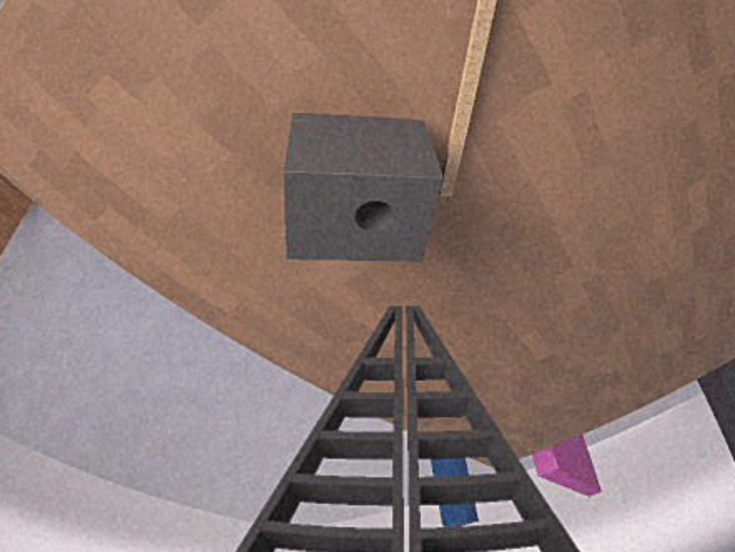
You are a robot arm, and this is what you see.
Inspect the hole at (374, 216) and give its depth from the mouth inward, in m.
0.017 m.
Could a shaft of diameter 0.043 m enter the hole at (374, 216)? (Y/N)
N.
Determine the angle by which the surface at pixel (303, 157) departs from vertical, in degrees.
0 degrees.
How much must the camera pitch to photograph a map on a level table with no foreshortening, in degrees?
48 degrees.
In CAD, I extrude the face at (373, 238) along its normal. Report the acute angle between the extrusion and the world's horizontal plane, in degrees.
88 degrees.
